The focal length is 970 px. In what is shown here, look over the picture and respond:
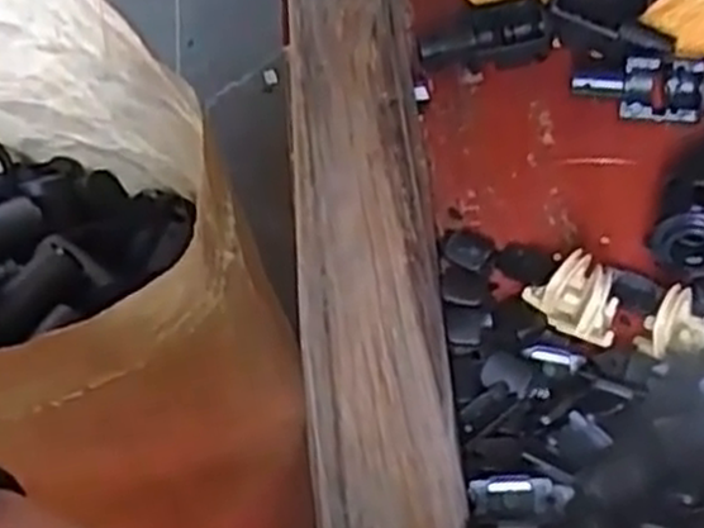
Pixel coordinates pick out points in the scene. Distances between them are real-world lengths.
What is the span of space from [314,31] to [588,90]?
0.114m

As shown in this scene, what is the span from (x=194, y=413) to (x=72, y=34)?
242mm

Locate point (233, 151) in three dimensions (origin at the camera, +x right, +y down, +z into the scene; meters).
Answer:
(-0.170, -0.162, 1.418)

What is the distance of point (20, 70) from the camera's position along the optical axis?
0.631 meters

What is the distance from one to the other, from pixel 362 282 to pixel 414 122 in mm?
84

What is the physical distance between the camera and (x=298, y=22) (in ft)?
1.339

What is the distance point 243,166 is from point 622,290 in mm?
1121

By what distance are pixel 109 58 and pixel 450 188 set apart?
10.70 inches

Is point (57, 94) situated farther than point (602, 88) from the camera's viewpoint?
Yes

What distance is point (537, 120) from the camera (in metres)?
0.387

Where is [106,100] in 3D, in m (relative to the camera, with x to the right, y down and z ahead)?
(-0.152, -0.102, 0.619)

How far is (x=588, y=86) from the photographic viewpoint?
0.378 meters

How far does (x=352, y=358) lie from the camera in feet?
1.023

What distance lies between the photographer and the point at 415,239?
1.112 ft

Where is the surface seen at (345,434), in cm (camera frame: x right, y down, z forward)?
(-0.2, 5.2, 29.7)

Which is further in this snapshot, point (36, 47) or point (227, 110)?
point (227, 110)

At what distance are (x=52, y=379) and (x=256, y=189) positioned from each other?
1.065m

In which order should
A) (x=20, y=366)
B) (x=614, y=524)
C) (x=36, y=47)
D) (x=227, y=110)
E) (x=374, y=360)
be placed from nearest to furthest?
1. (x=614, y=524)
2. (x=374, y=360)
3. (x=20, y=366)
4. (x=36, y=47)
5. (x=227, y=110)

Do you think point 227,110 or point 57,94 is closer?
point 57,94

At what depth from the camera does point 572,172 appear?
37.4cm

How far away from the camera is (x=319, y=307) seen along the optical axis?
323mm

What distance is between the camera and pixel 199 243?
37.8cm

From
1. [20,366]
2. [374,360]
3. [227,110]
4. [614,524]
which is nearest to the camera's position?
[614,524]
